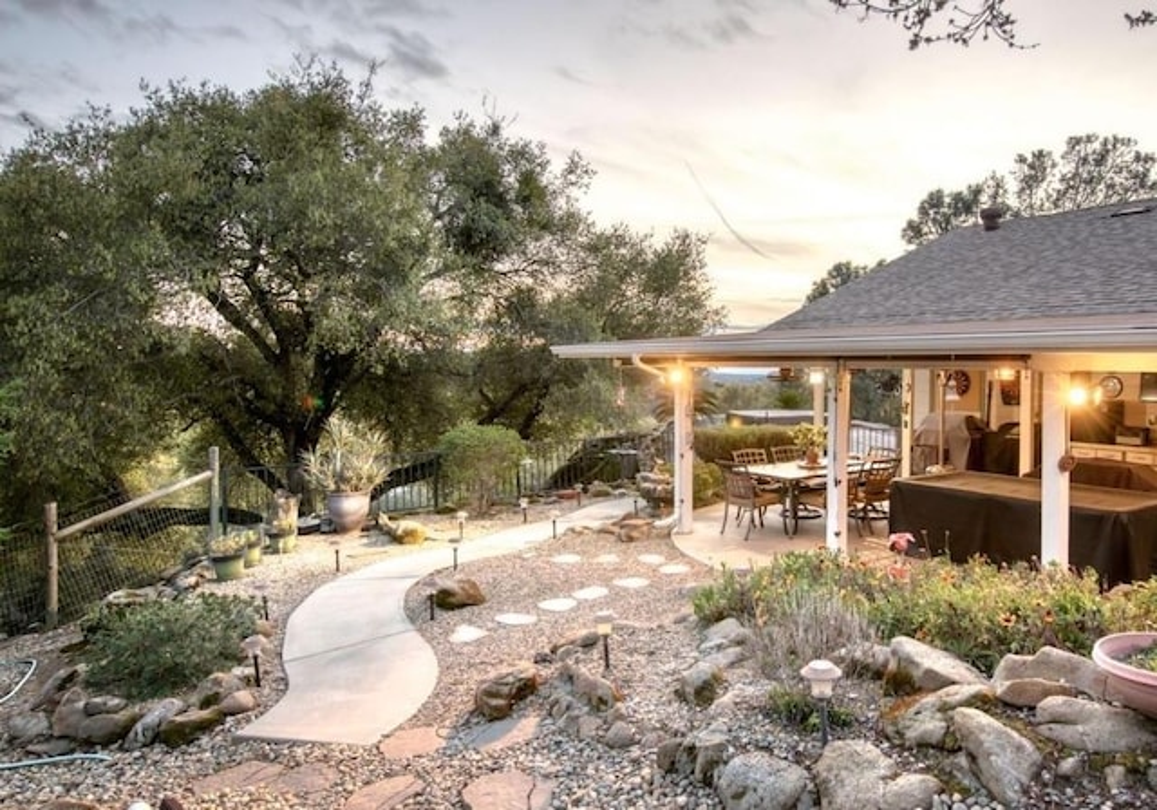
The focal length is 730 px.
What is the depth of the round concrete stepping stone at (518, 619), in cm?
636.3
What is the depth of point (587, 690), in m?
4.133
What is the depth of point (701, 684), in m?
3.954
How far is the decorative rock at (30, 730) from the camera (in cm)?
484.0
